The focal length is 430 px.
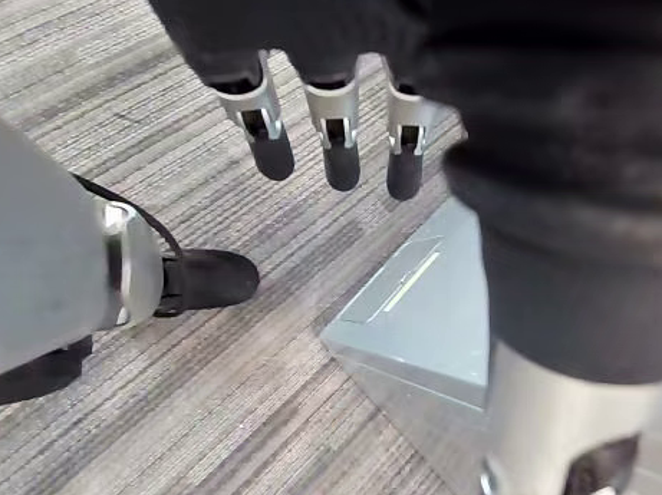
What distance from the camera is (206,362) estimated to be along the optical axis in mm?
529

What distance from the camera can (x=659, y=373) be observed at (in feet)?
0.185

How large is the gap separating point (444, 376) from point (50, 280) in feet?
0.766

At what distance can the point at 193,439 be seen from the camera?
0.518 metres

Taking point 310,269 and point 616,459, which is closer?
point 616,459

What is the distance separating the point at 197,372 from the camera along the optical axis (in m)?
0.526

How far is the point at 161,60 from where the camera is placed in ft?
1.814

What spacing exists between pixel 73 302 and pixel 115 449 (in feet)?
1.253

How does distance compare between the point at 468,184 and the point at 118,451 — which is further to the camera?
the point at 118,451

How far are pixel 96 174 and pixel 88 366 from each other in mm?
208

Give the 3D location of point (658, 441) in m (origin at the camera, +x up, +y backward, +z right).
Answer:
(-0.081, -0.163, 0.136)

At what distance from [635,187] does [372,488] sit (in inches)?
24.55

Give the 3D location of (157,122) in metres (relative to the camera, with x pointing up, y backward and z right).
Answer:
(0.144, -0.543, -0.198)

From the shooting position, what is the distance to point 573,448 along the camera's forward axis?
66 millimetres

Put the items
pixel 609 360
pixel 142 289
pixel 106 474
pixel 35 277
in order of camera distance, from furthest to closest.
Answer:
pixel 106 474, pixel 142 289, pixel 35 277, pixel 609 360

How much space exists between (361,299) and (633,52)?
52.3 cm

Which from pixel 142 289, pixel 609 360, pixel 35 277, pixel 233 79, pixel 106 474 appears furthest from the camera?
pixel 106 474

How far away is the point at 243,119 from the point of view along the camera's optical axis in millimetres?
150

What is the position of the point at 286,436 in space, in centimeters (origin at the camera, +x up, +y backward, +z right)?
(-23.5, -54.6, -5.4)

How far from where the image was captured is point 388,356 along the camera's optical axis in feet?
1.245

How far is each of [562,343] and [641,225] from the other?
22 millimetres

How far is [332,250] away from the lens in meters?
0.587

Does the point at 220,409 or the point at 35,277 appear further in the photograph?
the point at 220,409
